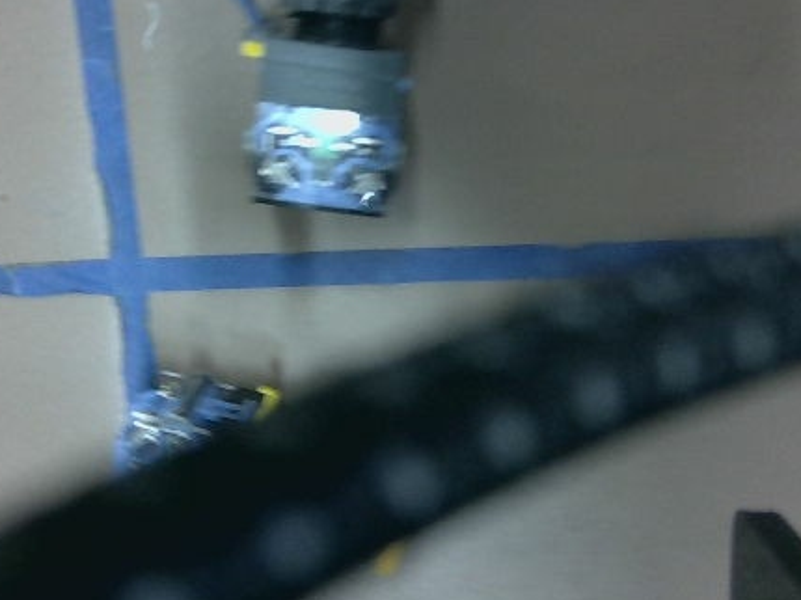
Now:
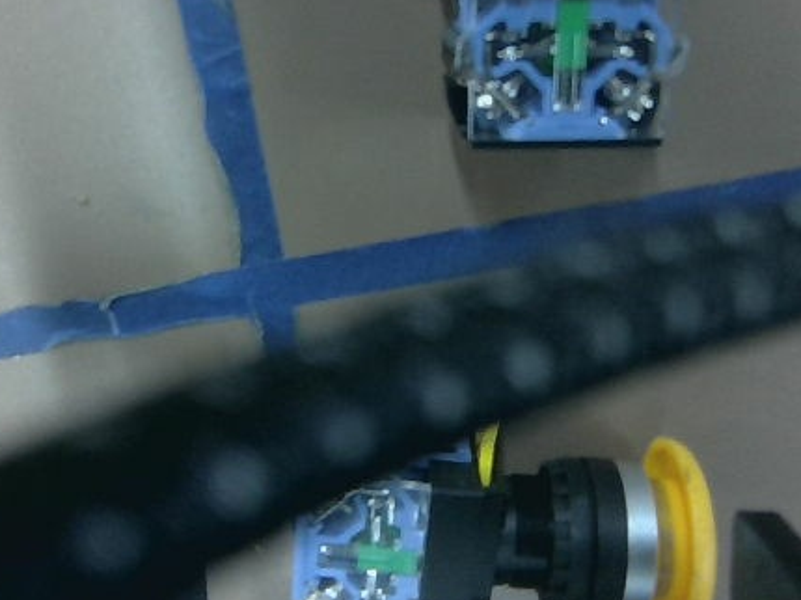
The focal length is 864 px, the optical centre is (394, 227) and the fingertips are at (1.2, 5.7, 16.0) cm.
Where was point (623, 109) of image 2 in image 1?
[358, 189]
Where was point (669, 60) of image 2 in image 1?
[394, 160]
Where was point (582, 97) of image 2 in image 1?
[330, 178]
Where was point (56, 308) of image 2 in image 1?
out of view
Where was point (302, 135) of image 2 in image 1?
[161, 173]
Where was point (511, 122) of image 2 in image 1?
[283, 188]
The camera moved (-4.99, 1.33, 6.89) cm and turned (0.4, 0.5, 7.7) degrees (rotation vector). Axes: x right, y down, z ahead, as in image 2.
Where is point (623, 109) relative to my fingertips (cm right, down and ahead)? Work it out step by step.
Match in image 1: (358, 189)
Lens distortion: small
Corrected for the turn = (358, 189) rotated by (-0.4, -0.5, -7.7) degrees = (346, 201)
Parallax in x = 346 − 623 = -277 px
Pixels from centre = 346 − 394 = -48 px
Depth = (focal length × move right − pixels from centre × move ahead) ÷ parallax = (864 × (-4.99) − (-48) × 6.89) ÷ (-277) = (-4311.36 − (-330.72)) ÷ (-277) = -3980.64 ÷ (-277) = 14.4 cm
Right of the camera = (x − centre x) × depth ÷ focal length = (623 − 394) × 14.4 ÷ 864 = 3.8 cm
Down from the camera = (y − centre y) × depth ÷ focal length = (109 − 227) × 14.4 ÷ 864 = -2.0 cm
Offset = (right, down, depth) − fingertips = (3.8, -2.0, 14.4) − (1.2, 5.7, 16.0) = (2.6, -7.7, -1.6) cm
Between the fingers? no
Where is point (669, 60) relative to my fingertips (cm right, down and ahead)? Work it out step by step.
Match in image 1: (394, 160)
Lens distortion: small
Corrected for the turn = (394, 160) rotated by (-0.4, -0.5, -7.7) degrees = (378, 167)
Parallax in x = 378 − 669 = -291 px
Pixels from centre = 378 − 394 = -16 px
Depth = (focal length × move right − pixels from centre × move ahead) ÷ parallax = (864 × (-4.99) − (-16) × 6.89) ÷ (-291) = (-4311.36 − (-110.24)) ÷ (-291) = -4201.12 ÷ (-291) = 14.4 cm
Right of the camera = (x − centre x) × depth ÷ focal length = (669 − 394) × 14.4 ÷ 864 = 4.6 cm
Down from the camera = (y − centre y) × depth ÷ focal length = (60 − 227) × 14.4 ÷ 864 = -2.8 cm
Offset = (right, down, depth) − fingertips = (4.6, -2.8, 14.4) − (1.2, 5.7, 16.0) = (3.4, -8.5, -1.6) cm
Between the fingers? no
